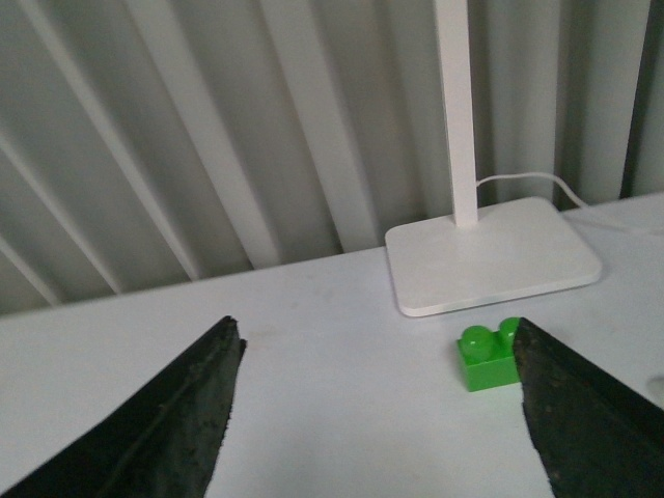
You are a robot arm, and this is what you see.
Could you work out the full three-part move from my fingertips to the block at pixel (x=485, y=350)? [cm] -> right 11.8, then down 17.4, then forward 17.9
